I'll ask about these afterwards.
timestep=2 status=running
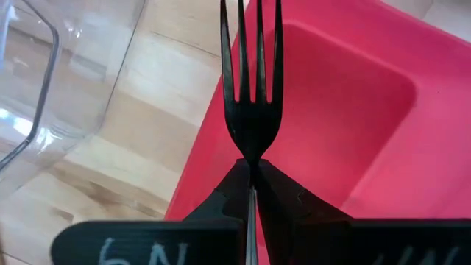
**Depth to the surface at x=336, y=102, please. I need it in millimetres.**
approx. 166 mm

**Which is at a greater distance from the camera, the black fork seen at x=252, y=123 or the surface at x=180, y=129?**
the surface at x=180, y=129

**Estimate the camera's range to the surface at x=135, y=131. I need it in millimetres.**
approx. 190 mm

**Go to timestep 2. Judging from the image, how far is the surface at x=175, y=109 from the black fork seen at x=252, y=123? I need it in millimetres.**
approx. 97 mm

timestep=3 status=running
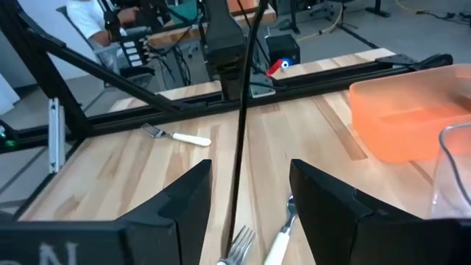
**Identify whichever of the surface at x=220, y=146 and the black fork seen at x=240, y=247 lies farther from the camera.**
the surface at x=220, y=146

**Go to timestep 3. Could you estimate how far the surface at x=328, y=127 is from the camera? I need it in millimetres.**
approx. 407 mm

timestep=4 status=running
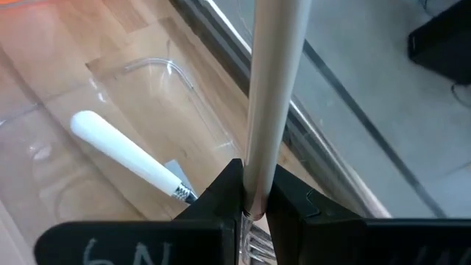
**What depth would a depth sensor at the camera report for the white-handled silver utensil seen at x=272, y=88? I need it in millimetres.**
approx. 57 mm

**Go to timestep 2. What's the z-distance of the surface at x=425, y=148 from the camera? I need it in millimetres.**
approx. 167 mm

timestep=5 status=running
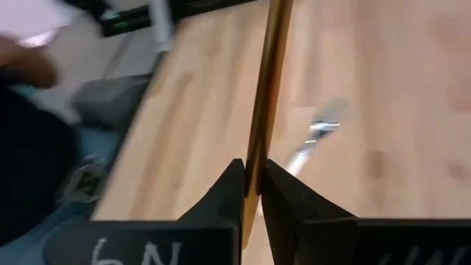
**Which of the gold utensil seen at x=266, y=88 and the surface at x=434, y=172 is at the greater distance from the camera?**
the surface at x=434, y=172

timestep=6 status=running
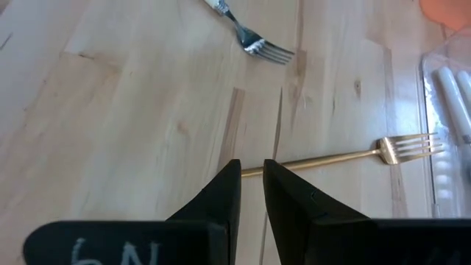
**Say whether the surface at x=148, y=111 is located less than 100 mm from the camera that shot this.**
nope

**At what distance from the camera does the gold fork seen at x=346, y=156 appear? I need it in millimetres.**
approx. 216 mm

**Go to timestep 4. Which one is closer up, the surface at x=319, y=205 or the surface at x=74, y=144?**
the surface at x=319, y=205

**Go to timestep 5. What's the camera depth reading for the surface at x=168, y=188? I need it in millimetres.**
approx. 331 mm

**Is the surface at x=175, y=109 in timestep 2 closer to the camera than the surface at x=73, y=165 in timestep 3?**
yep

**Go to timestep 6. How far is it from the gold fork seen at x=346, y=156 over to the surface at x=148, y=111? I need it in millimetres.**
approx. 173 mm

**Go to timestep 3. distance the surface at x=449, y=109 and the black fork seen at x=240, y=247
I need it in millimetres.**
approx. 392 mm

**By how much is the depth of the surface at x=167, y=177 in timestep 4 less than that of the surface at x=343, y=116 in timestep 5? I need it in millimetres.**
124 mm

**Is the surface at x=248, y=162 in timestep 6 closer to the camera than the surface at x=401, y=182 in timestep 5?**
yep

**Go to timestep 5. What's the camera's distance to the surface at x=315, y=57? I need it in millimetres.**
approx. 358 mm

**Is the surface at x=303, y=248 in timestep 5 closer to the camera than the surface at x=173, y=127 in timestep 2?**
yep

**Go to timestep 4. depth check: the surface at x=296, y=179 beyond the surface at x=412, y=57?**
nope

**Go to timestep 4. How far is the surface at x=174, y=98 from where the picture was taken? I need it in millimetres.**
approx. 198 mm

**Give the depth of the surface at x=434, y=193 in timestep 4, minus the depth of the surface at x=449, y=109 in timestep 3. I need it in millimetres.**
1052 mm

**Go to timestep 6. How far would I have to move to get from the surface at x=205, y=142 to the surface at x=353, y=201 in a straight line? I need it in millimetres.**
approx. 137 mm

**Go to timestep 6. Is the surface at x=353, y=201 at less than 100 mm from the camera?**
nope

